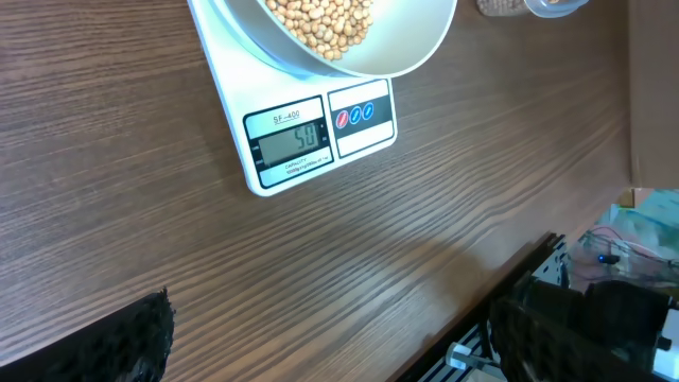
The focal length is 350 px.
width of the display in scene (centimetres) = 2.0
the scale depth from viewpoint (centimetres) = 26.7
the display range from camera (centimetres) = 25.6
